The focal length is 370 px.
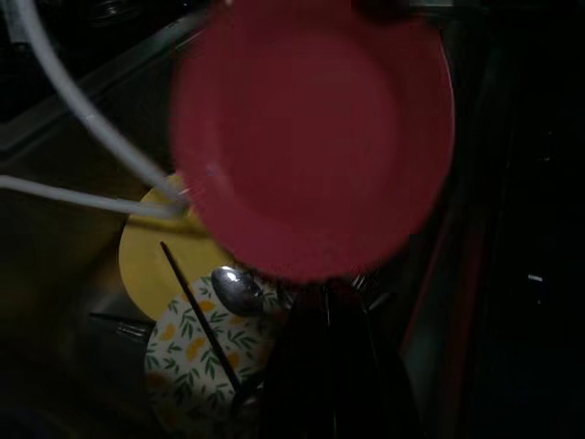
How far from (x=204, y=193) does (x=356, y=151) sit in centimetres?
11.3

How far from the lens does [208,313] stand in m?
0.376

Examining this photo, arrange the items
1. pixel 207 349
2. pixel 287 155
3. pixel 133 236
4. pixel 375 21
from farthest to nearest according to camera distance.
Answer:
pixel 133 236, pixel 207 349, pixel 287 155, pixel 375 21

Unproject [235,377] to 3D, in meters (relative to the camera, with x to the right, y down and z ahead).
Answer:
(-0.055, 0.144, 0.336)

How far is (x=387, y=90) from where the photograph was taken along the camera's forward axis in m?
0.238

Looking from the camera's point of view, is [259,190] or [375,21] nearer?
[375,21]

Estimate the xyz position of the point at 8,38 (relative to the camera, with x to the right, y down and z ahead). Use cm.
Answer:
(-27.1, -16.9, 34.9)

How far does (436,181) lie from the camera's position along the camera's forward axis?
0.718 ft

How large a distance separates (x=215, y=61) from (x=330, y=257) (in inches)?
6.19

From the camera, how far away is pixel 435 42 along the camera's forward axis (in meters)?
0.208

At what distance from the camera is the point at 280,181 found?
0.271 meters

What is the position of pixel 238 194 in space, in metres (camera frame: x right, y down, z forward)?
(-0.043, -0.018, 0.278)

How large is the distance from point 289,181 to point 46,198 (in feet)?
0.741

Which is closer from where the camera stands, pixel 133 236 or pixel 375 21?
pixel 375 21

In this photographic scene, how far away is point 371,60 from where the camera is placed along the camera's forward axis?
0.780ft

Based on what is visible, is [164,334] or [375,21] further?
[164,334]

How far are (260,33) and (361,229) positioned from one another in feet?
0.488

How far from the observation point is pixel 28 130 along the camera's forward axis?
343 mm

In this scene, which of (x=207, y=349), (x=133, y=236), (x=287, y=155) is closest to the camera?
(x=287, y=155)

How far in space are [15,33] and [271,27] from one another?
0.269 m

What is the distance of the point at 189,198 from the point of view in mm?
270

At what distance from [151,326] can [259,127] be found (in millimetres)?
243

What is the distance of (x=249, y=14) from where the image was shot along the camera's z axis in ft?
0.797
